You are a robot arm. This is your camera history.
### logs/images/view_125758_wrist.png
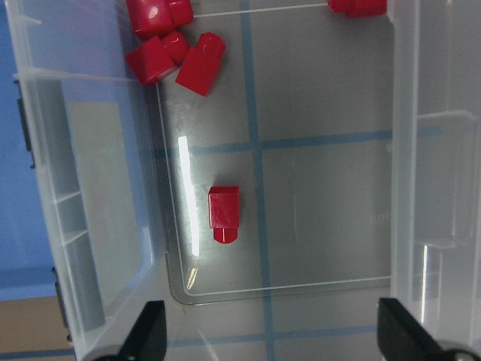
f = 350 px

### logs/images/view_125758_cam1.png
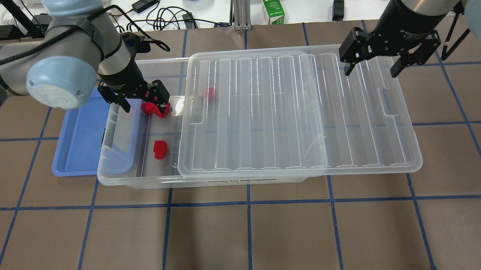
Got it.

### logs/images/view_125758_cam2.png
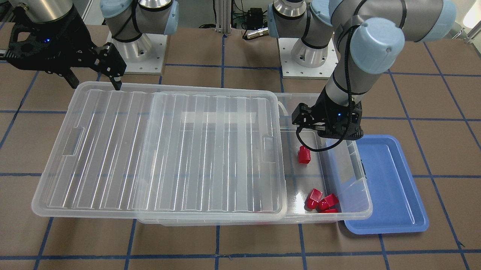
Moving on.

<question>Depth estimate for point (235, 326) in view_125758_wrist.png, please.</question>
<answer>About 17.7 in.</answer>
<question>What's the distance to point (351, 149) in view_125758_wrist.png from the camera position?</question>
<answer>About 15.3 in.</answer>
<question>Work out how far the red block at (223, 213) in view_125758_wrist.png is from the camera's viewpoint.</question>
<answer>About 14.9 in.</answer>
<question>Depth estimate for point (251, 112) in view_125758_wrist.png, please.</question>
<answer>About 14.8 in.</answer>
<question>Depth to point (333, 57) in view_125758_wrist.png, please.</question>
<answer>About 14.2 in.</answer>
